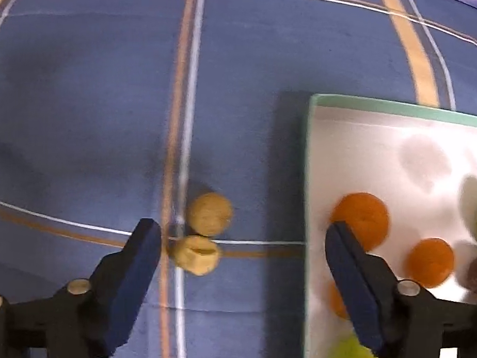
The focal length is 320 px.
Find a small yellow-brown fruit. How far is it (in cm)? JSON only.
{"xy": [210, 211], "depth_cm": 17.5}
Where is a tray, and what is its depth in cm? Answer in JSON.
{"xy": [428, 162], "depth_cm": 22.6}
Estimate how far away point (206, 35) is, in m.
0.244
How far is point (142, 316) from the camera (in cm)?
16.4
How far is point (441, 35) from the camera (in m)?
0.286
